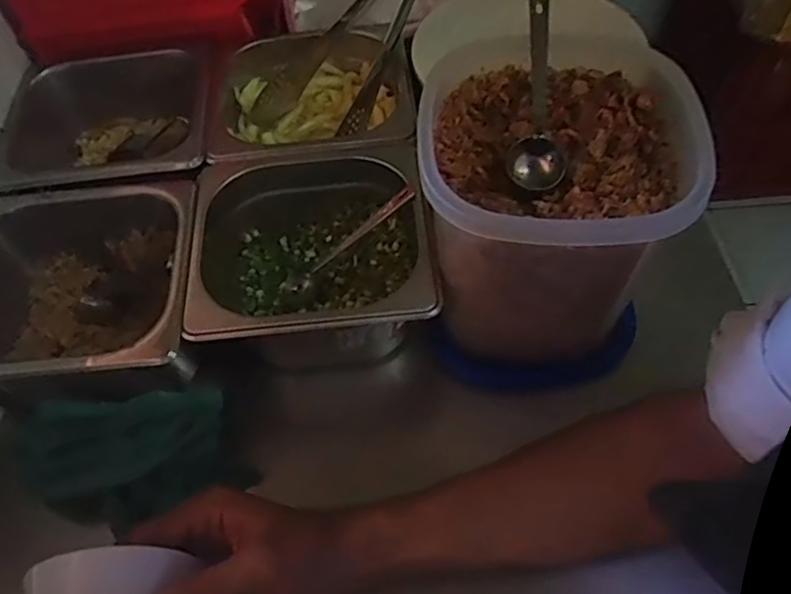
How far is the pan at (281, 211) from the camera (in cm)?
48.2
